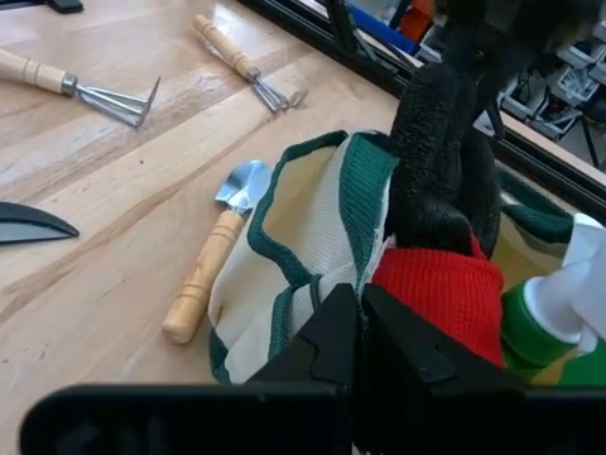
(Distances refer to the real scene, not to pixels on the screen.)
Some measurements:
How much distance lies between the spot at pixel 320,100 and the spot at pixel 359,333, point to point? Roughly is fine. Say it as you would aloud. thirty-nine centimetres
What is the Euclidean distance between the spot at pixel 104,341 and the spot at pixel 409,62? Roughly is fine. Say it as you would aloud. fifty-three centimetres
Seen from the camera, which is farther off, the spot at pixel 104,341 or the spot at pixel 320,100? the spot at pixel 320,100
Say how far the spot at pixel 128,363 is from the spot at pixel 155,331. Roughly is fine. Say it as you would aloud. two centimetres
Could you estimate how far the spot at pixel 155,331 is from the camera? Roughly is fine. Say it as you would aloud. twenty-one centimetres
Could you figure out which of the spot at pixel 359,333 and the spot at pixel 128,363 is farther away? the spot at pixel 128,363
